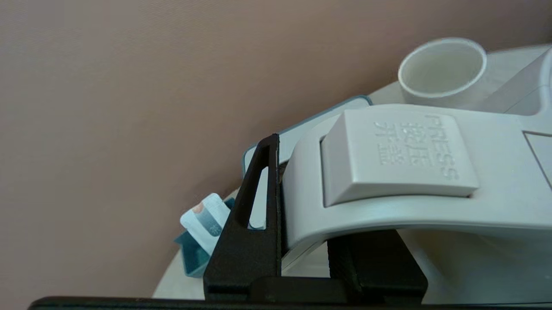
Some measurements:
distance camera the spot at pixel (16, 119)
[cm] About 27.6 cm.
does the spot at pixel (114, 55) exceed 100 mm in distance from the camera yes
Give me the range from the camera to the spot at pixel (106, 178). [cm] Around 36.3 cm.
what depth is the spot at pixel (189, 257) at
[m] Its depth is about 0.414 m.
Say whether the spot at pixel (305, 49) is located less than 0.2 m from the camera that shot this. no
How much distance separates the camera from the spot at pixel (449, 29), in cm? Estimated at 40.5 cm.
